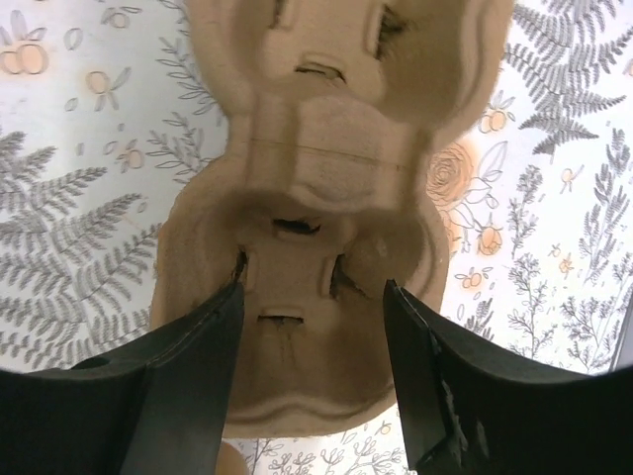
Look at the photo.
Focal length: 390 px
Work out how far point (205, 222) is from the camera's viewpoint. No need to be exact.
Looks like 13 centimetres.
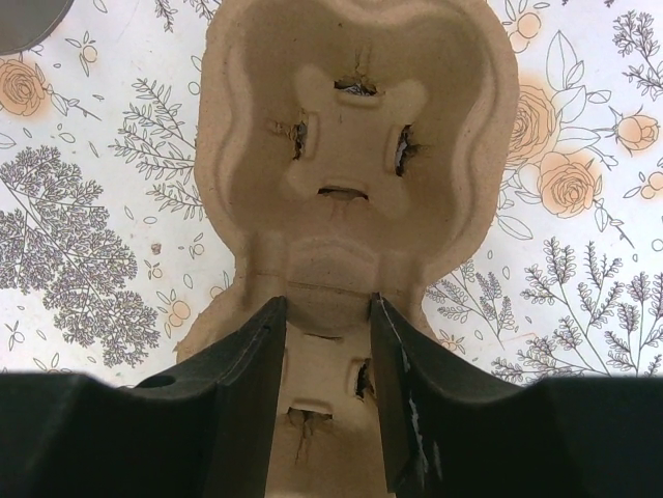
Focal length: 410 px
Work out how far point (255, 73) is from the camera's viewpoint. No need to be exact.
Looks like 14 centimetres.
